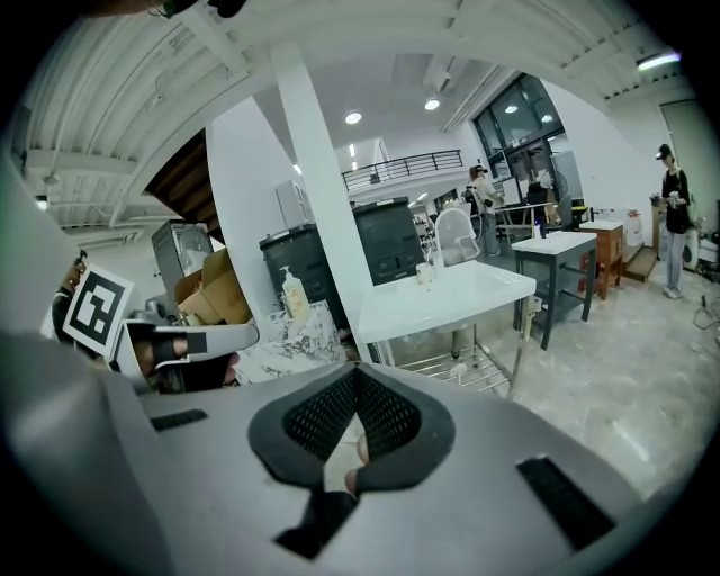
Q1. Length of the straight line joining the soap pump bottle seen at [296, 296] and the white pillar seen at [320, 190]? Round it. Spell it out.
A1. sixty-one centimetres

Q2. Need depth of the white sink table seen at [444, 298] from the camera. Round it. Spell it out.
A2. sixty-four centimetres

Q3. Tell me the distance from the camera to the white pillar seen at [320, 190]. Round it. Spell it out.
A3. eighty-seven centimetres

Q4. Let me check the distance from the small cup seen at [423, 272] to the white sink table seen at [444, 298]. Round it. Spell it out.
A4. twenty-five centimetres

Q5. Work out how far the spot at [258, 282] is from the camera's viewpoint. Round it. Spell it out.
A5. one hundred thirty-seven centimetres

